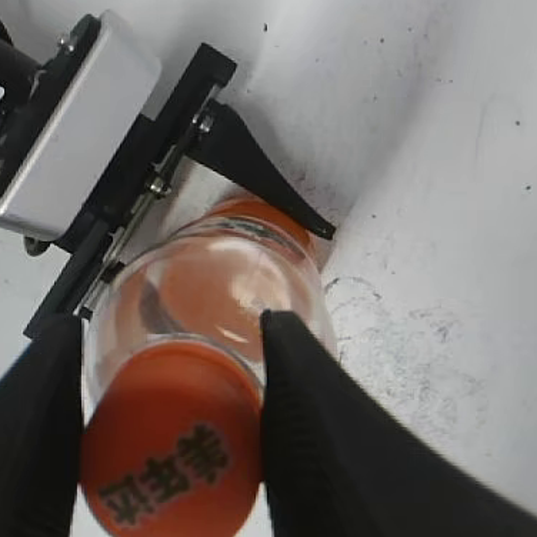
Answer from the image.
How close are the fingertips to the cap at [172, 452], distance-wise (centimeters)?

1.7

